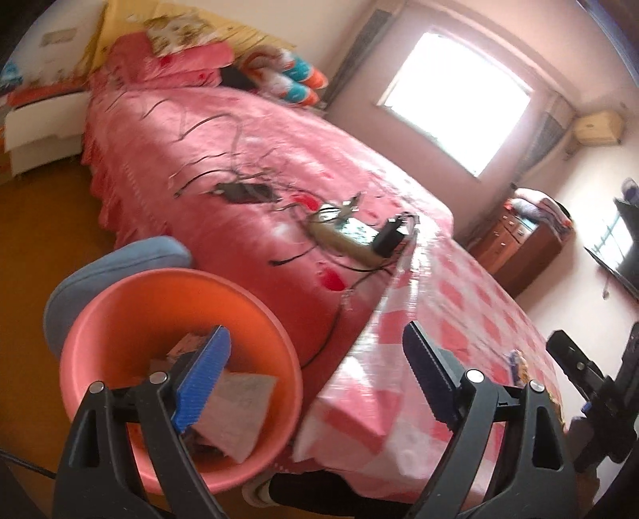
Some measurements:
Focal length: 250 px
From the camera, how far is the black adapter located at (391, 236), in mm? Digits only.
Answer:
443
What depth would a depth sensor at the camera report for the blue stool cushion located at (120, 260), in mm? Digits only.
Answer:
227
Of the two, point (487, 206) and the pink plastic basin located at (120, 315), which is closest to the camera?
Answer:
pink plastic basin located at (120, 315)
